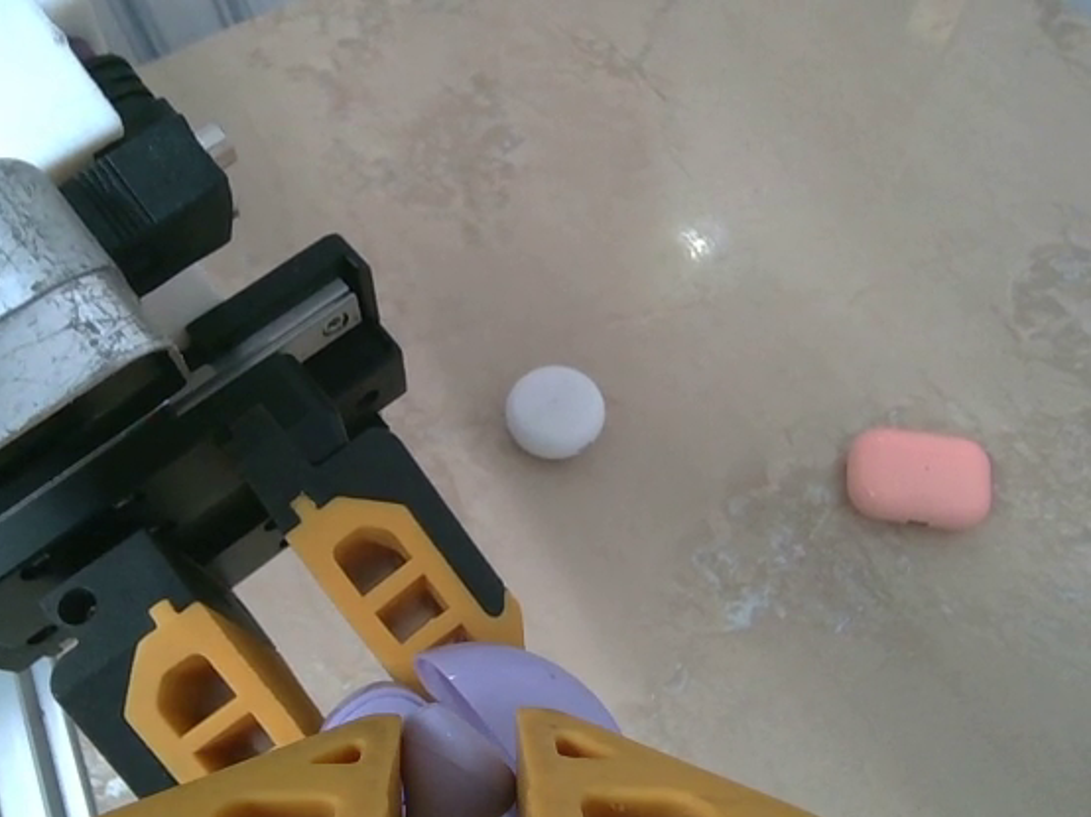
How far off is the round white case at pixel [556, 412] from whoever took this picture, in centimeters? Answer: 38.7 cm
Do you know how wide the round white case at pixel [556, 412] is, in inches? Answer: 2.0 in
